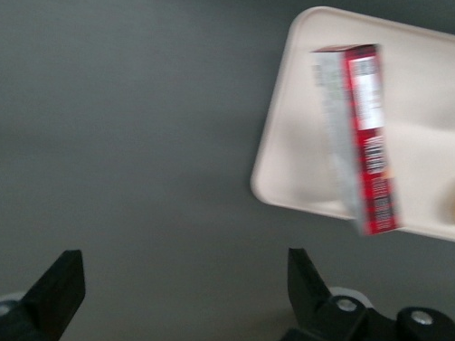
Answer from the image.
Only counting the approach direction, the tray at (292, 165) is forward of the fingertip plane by 31.7cm.
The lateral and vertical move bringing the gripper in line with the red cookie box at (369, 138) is 16.3cm to the right and 2.4cm up.
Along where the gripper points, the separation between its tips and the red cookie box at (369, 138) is 16.9cm.
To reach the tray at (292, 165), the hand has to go right.
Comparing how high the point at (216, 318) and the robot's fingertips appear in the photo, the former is lower.
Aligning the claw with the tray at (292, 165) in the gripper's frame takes 12.9cm to the right and 3.8cm down.
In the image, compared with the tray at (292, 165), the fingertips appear lower.
